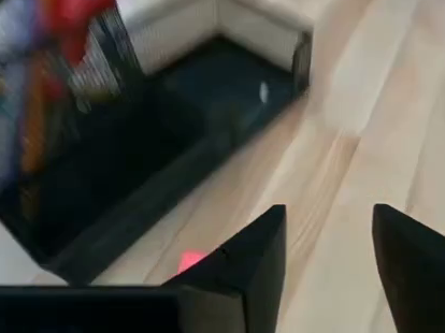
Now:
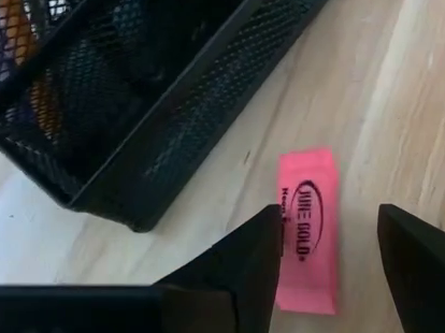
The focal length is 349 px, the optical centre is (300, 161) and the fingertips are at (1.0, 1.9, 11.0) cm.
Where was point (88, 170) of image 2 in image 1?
[55, 242]
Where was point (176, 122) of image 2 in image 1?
[122, 220]
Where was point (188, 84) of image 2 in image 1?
[139, 197]
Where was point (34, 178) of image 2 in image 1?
[20, 243]
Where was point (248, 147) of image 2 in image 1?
[162, 242]
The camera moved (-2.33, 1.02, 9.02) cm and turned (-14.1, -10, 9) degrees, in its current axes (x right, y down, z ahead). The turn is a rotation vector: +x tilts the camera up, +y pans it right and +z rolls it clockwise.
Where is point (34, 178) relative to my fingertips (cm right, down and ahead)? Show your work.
In image 1: (20, 243)
Lens distortion: small
Corrected for the turn = (20, 243) rotated by (14.1, 10, -9) degrees = (124, 184)
Parallax in x = 124 − 34 = 90 px
Pixels from centre = 124 − 300 = -176 px
Depth = (focal length × move right − pixels from centre × move ahead) / parallax = (349 × (-2.33) − (-176) × 9.02) / 90 = (-813.17 − (-1587.52)) / 90 = 774.35 / 90 = 8.6 cm
Right of the camera = (x − centre x) × depth / focal length = (34 − 300) × 8.6 / 349 = -6.6 cm
Down from the camera = (y − centre y) × depth / focal length = (178 − 161) × 8.6 / 349 = 0.4 cm
Offset = (right, down, depth) − fingertips = (-6.6, 0.4, 8.6) − (1.0, 1.9, 11.0) = (-7.6, -1.5, -2.4) cm
Is that point where the fingertips would close? no
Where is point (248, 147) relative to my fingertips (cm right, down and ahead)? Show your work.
In image 1: (162, 242)
Lens distortion: small, but the shift is too small to rely on once the turn is undone
Estimated depth ≈ 13.0 cm
Right of the camera = (x − centre x) × depth / focal length = (248 − 300) × 13.0 / 349 = -1.9 cm
Down from the camera = (y − centre y) × depth / focal length = (147 − 161) × 13.0 / 349 = -0.5 cm
Offset = (right, down, depth) − fingertips = (-1.9, -0.5, 13.0) − (1.0, 1.9, 11.0) = (-2.9, -2.4, 2.0) cm
Is that point where the fingertips would close? no
